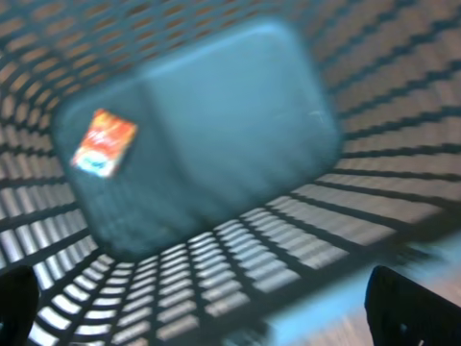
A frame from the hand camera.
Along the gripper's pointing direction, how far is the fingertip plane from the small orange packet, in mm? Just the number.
295
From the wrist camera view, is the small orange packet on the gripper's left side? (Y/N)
Y.
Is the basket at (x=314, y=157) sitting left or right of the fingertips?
right
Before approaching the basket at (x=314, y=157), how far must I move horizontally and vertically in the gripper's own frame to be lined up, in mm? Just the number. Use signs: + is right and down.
[159, 94]
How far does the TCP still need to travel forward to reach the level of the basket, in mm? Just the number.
323
